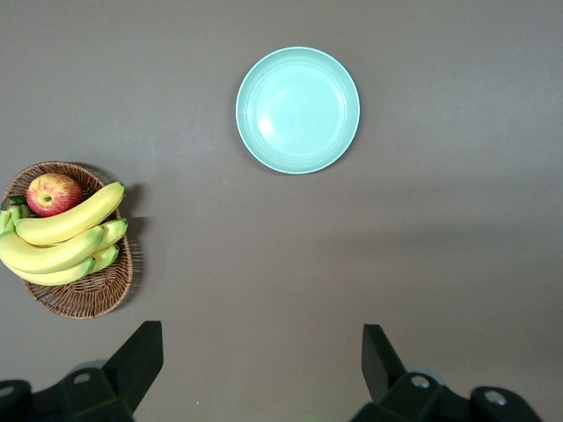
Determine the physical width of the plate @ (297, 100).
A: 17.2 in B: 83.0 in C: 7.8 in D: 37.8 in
C: 7.8 in
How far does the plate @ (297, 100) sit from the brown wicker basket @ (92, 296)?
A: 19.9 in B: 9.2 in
A: 19.9 in
